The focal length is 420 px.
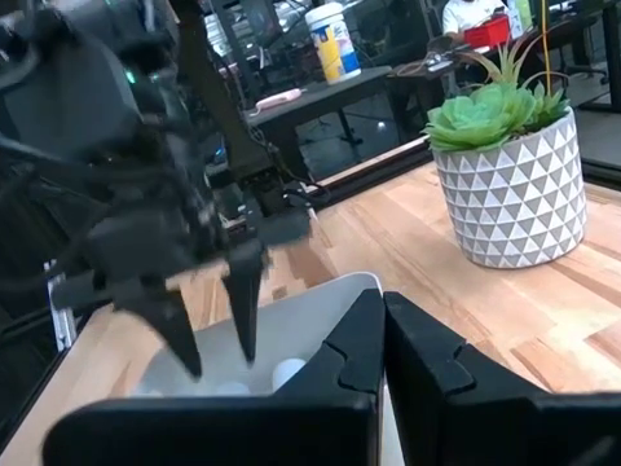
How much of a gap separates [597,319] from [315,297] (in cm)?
22.3

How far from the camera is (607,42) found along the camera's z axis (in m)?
2.913

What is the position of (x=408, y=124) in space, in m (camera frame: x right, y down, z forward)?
(0.805, -0.887, 3.377)

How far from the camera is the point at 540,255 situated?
0.379 m

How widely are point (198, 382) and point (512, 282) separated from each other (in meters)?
0.303

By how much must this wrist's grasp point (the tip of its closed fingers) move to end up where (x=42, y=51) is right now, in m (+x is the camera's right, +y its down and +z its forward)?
(-0.165, -0.117, 0.130)

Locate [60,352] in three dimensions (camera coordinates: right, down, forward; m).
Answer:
(-0.381, 0.183, 0.667)

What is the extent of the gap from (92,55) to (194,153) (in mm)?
91

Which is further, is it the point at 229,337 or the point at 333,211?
the point at 333,211

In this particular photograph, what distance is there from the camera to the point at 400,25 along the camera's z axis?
3.255 meters

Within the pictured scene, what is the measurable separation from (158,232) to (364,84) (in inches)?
42.30

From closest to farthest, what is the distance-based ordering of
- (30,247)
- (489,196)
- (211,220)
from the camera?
(211,220)
(489,196)
(30,247)

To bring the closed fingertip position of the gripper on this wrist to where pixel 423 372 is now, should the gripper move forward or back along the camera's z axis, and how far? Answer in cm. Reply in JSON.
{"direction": "back", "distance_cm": 4.2}

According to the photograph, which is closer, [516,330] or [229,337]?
[516,330]

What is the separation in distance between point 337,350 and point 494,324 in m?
0.319

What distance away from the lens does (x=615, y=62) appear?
2929 millimetres

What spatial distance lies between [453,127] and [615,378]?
0.231m

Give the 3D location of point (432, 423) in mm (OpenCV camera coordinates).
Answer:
(19, 29, 62)

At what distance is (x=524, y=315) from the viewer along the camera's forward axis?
340 millimetres

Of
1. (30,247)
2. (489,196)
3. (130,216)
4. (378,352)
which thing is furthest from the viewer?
(30,247)

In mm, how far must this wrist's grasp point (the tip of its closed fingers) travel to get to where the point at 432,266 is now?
376

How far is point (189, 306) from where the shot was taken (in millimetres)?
633

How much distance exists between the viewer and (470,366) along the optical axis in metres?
0.063

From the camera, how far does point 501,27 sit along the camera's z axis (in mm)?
2496

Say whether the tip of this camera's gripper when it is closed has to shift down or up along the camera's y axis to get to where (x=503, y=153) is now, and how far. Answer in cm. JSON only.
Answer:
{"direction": "up", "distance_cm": 8.6}

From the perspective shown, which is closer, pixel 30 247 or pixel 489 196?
pixel 489 196

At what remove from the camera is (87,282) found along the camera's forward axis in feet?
0.994
